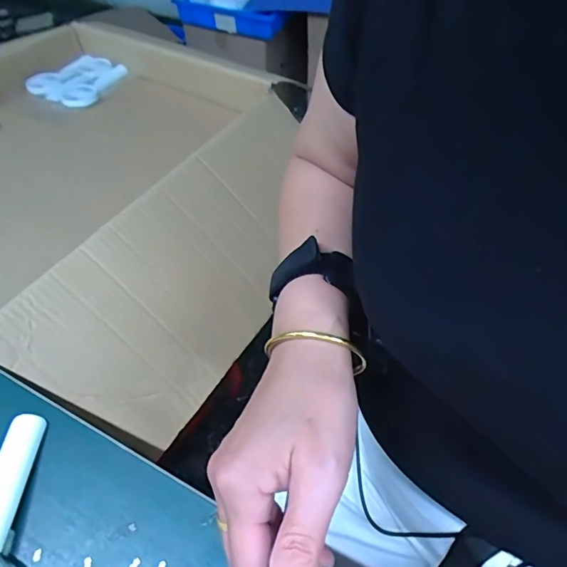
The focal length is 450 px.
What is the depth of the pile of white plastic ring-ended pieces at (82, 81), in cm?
74.2
